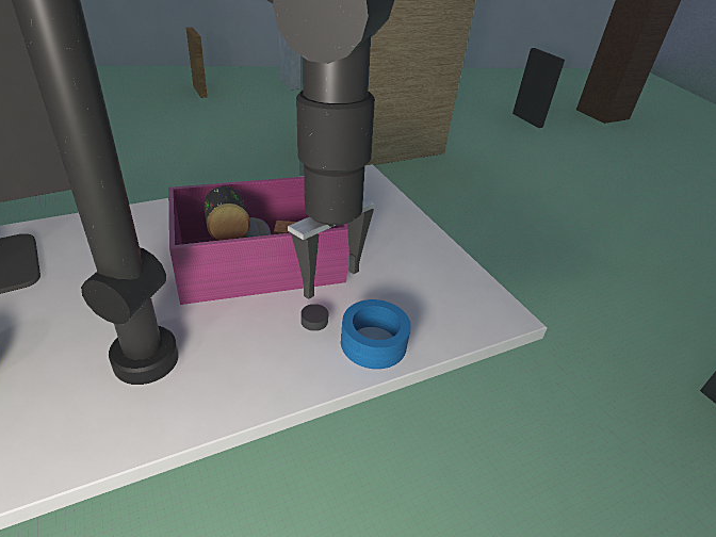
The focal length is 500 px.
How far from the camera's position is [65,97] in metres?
0.468

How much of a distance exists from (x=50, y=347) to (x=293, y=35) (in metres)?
0.644

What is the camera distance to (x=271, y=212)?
1.011 meters

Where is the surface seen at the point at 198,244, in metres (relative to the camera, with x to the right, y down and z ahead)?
(-0.257, -0.039, 0.787)

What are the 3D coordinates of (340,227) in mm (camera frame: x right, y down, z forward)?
(-33, -74, 890)

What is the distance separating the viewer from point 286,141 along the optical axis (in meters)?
2.826

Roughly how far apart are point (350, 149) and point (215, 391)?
1.481 ft

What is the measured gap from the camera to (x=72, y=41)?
1.469ft

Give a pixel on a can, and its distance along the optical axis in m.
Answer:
[226, 214], 0.835 m

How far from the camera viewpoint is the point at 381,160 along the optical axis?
8.755 feet

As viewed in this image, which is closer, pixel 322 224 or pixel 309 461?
pixel 322 224

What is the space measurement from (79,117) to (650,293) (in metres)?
2.069

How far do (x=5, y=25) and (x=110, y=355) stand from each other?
50.0cm

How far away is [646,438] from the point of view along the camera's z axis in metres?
1.449

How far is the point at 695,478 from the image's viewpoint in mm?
1362

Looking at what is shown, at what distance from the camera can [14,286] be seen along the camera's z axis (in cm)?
83.4

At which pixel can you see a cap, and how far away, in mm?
(314,316), 824 mm
